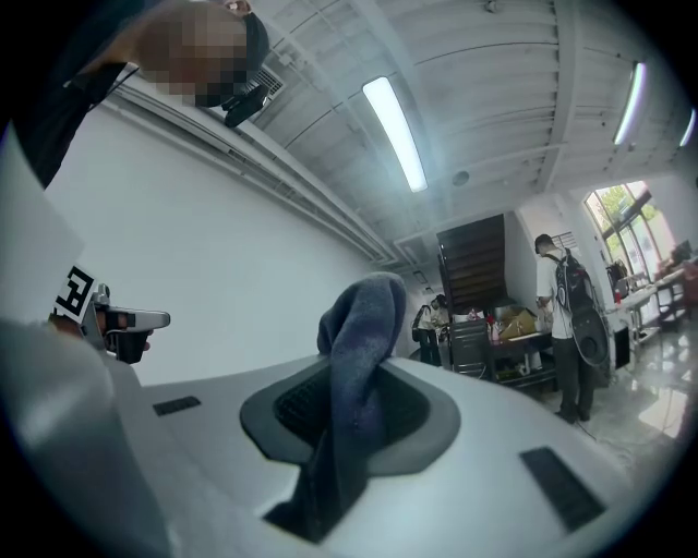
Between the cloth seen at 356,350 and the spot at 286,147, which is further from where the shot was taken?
spot at 286,147

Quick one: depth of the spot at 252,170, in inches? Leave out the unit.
51.7

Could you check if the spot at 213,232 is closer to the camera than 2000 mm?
yes

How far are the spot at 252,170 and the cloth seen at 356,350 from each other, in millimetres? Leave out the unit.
1900

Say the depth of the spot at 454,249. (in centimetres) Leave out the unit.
278.1

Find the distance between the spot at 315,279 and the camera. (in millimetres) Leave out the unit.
1848

